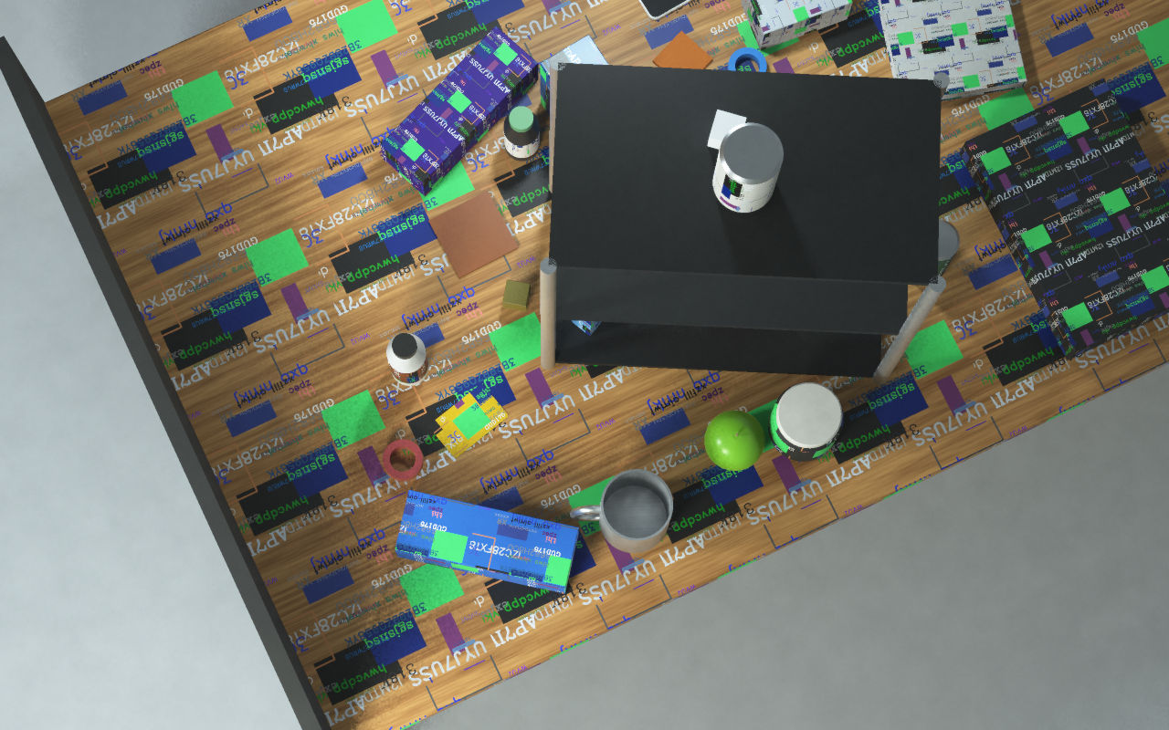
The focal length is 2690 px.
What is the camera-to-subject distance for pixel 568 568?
3.246m

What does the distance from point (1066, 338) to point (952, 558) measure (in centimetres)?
69.9

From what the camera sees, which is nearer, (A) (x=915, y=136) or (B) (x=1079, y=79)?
(A) (x=915, y=136)

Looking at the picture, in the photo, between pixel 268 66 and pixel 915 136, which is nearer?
pixel 915 136

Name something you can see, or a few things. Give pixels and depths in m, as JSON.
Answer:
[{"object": "bottle", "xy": [407, 359], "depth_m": 3.245}, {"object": "tile", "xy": [473, 234], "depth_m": 3.398}]

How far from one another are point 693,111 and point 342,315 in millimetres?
668

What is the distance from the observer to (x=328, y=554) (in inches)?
130.59

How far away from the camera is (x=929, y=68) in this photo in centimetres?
342.5

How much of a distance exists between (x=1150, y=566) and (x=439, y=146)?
1.311 metres

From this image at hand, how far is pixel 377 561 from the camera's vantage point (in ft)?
10.879

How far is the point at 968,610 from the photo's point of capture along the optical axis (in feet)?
12.939

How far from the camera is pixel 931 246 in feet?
9.441

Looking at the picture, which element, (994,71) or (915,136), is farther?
(994,71)

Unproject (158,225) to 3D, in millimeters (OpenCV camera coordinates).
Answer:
(-538, -176, 3398)

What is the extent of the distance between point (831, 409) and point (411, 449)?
0.519 m

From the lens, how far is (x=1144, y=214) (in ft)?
11.031

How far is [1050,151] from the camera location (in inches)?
132.96

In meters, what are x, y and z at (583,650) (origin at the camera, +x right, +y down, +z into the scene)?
(-0.002, 0.416, 3.924)
